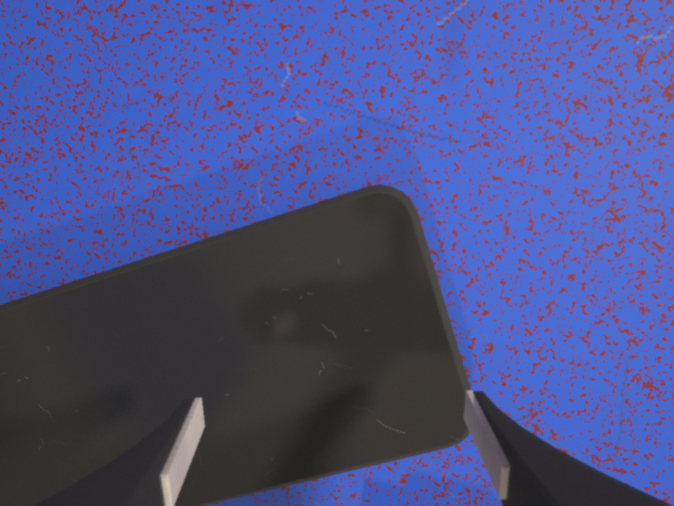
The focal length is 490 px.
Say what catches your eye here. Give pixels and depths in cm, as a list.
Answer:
- phone [248,334]: 12.5 cm

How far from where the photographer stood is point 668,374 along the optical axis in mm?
123

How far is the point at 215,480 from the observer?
131 millimetres

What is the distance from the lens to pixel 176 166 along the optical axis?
13.0 centimetres

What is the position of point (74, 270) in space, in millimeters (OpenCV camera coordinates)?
(-74, 5, 137)

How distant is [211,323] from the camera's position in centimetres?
12.6

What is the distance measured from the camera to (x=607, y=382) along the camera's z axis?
124mm

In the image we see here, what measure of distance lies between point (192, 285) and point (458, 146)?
7.6 centimetres

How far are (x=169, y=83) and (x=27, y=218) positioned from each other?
0.056 meters

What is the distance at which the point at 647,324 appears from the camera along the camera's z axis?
0.399 ft

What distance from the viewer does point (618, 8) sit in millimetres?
114

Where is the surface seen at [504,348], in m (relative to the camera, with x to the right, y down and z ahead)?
(0.044, 0.025, 0.126)

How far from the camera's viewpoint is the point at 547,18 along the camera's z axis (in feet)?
0.379

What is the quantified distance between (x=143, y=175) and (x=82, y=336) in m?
0.046
